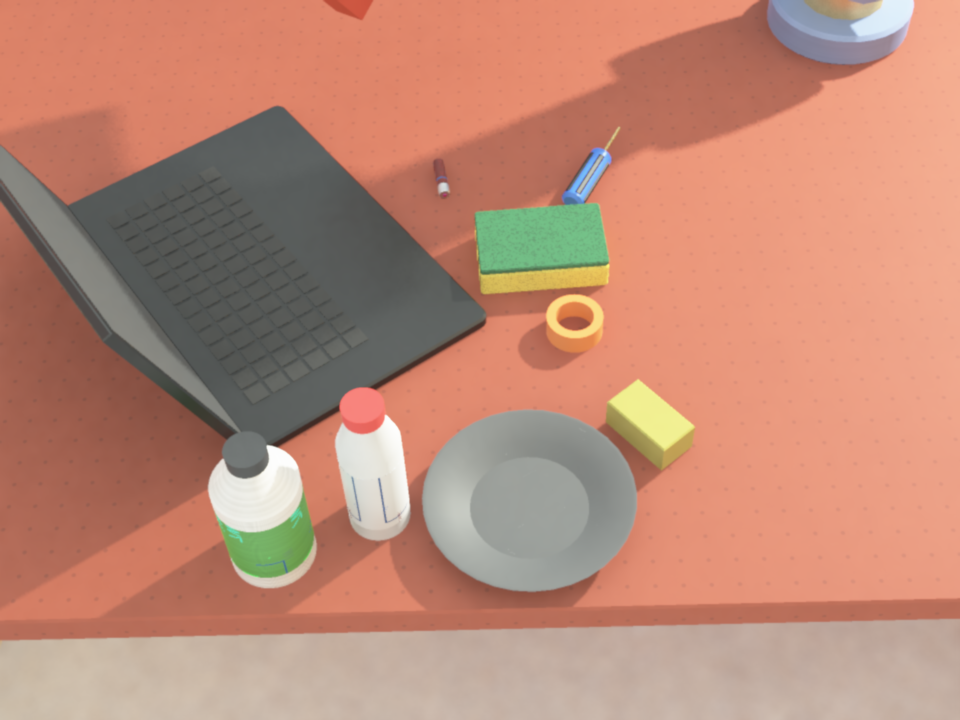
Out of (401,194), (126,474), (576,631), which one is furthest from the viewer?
(576,631)

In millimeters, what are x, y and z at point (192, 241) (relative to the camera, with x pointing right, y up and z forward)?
(-255, 105, 1188)

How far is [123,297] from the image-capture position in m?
1.057

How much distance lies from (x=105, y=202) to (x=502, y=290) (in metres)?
0.378

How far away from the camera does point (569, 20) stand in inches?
54.59

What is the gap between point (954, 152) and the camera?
124.8 cm

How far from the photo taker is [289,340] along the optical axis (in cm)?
111.3

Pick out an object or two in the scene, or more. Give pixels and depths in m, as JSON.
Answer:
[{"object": "sponge", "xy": [541, 248], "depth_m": 1.145}, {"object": "bottle", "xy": [262, 512], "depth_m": 0.911}]

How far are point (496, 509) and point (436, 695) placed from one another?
0.638m

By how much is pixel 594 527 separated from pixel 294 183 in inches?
17.69

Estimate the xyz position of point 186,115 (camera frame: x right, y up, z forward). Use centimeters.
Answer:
(-28.8, 24.0, 131.2)

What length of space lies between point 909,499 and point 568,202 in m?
0.398

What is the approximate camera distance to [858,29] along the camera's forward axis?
1.309 metres

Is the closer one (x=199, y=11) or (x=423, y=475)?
(x=423, y=475)

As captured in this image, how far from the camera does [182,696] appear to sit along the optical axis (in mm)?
1592

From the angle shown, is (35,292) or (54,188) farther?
(54,188)

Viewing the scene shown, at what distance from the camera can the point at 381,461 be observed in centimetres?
93.0

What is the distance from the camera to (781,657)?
5.250 ft
